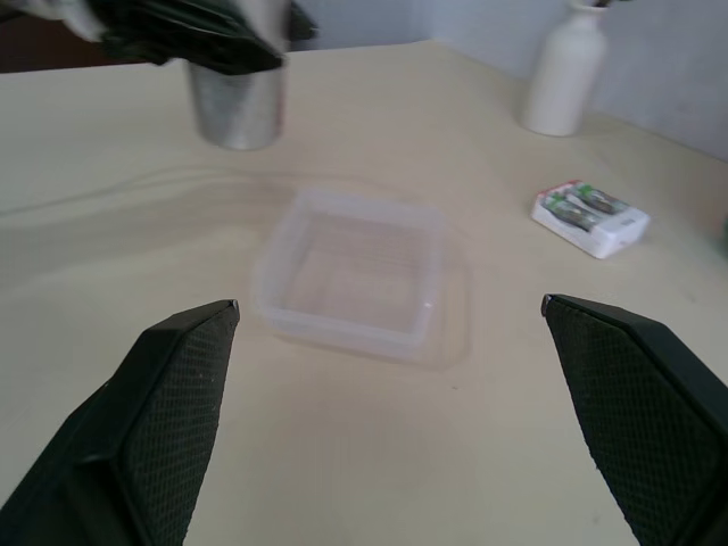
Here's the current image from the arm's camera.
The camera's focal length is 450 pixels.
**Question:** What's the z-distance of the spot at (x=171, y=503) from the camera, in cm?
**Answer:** Approx. 6.6 centimeters

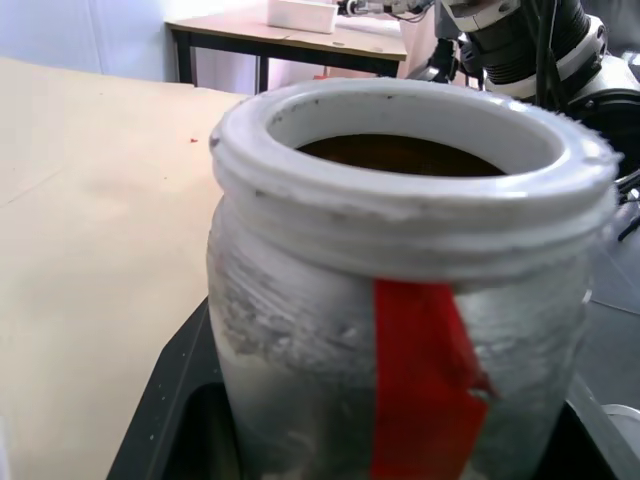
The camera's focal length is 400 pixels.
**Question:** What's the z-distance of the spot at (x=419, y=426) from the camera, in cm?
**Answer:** Approx. 5.6 centimeters

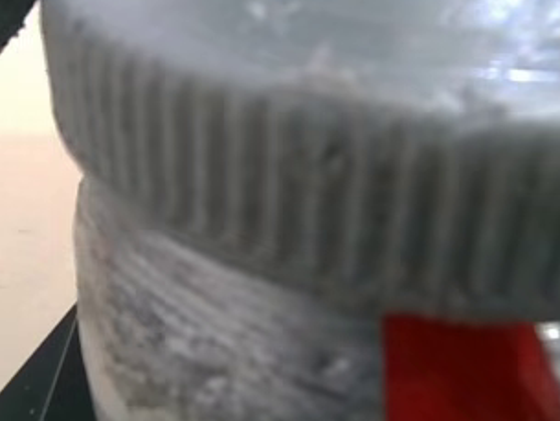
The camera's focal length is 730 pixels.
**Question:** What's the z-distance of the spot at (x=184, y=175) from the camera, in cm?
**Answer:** Approx. 5.5 centimeters

